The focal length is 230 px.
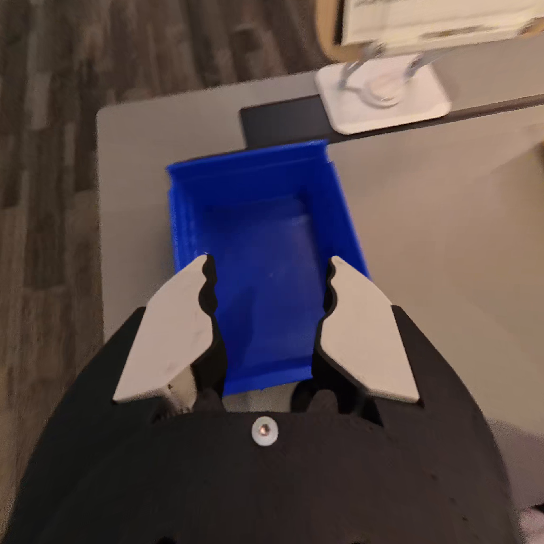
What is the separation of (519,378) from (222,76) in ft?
6.11

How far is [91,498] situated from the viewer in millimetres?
41

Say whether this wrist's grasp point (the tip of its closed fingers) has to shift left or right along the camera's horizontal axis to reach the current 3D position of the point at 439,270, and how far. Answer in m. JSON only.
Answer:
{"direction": "right", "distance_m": 0.265}

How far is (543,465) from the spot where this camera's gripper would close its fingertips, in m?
0.46

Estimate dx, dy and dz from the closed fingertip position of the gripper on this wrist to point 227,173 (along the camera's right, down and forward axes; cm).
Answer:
(-6.1, -12.9, 17.5)

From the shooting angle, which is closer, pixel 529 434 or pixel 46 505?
pixel 46 505

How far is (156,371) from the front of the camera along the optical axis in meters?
0.07

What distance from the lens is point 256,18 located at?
1.53 meters

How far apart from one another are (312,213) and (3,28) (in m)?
2.75

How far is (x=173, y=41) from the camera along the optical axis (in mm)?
1497

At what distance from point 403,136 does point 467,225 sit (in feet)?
0.65

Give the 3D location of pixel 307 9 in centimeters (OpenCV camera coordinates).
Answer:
(23.9, -176.6, 153.7)

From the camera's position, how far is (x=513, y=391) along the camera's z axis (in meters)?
0.32

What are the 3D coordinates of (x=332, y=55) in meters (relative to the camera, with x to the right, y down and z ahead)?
(0.078, -0.281, 0.296)

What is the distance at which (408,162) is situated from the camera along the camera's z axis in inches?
16.07

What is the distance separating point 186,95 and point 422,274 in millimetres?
546

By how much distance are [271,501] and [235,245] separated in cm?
34.7

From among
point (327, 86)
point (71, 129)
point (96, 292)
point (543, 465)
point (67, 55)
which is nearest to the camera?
point (543, 465)

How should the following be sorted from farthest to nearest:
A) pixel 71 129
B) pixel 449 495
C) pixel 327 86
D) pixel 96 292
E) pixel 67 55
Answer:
pixel 67 55 > pixel 71 129 > pixel 96 292 > pixel 327 86 > pixel 449 495

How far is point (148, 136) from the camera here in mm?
428

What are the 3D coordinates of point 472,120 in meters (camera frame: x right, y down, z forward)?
(0.377, -0.284, 0.428)

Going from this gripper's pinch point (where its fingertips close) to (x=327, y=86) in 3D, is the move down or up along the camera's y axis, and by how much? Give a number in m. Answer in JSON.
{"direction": "up", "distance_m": 0.355}

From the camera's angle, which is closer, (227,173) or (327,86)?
(227,173)

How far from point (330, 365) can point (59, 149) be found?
189.3 centimetres

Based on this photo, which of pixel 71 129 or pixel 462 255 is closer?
pixel 462 255

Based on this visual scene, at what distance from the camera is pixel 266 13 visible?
5.045 ft

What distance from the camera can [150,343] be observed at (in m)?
0.07
